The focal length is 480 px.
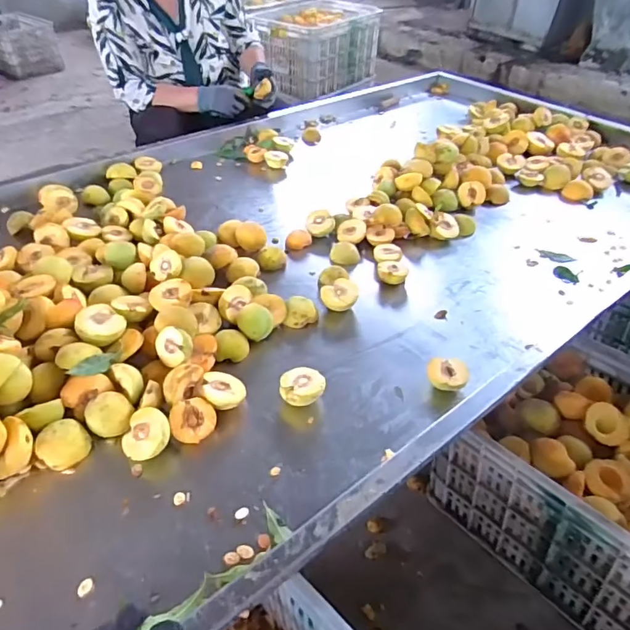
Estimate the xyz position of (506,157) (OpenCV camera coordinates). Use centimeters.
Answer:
(48.6, -40.0, 122.3)

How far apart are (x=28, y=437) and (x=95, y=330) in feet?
0.548

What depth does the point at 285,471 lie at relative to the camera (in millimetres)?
600

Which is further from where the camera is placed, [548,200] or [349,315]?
[548,200]

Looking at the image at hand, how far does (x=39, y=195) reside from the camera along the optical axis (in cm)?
104.8

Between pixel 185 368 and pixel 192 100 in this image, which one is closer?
pixel 185 368

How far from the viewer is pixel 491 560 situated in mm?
857

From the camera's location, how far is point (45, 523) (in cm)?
55.0

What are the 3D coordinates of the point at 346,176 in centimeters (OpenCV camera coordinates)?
(8.2, -36.4, 126.5)

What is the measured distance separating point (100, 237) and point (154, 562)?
0.648 m

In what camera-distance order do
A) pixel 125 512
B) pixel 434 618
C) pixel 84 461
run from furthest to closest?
pixel 434 618
pixel 84 461
pixel 125 512

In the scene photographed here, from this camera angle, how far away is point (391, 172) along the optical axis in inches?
43.95

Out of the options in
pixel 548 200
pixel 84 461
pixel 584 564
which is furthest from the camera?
pixel 548 200

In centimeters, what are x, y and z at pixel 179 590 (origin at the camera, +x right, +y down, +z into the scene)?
(-13.6, 27.6, 48.3)

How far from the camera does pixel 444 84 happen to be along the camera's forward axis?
5.533 feet

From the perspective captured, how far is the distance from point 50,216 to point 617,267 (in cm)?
110.9

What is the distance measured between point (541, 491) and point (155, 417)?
55.9 centimetres

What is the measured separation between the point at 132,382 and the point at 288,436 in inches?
8.68

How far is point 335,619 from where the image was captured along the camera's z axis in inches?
21.92

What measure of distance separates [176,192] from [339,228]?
0.438 m

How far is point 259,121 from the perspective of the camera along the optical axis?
137.4cm

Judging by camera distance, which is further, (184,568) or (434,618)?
(434,618)

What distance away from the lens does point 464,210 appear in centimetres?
109.3
